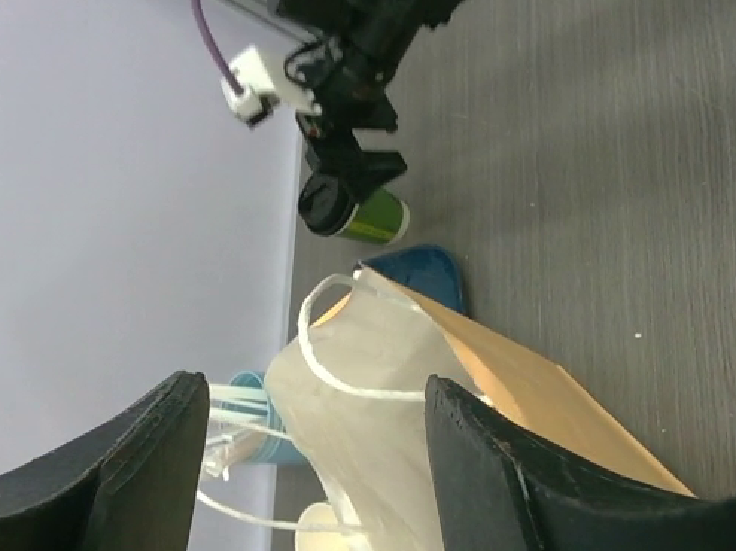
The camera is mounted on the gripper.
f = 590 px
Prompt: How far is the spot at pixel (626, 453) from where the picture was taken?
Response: 45.4 centimeters.

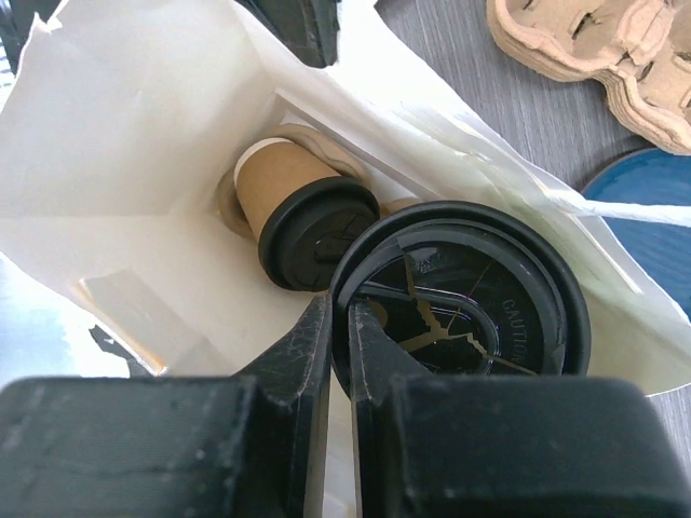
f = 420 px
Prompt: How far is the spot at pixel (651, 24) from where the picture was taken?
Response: 28.9 centimeters.

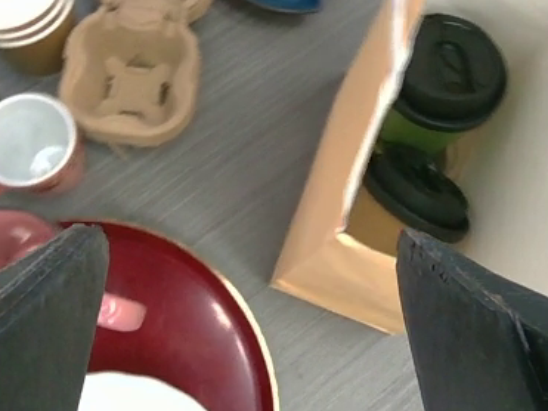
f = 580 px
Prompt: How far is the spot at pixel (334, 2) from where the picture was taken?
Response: 55.1 centimeters.

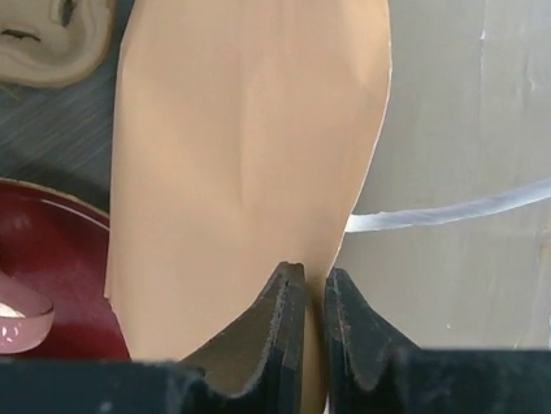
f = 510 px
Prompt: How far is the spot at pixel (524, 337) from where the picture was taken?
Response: 20.6 centimeters.

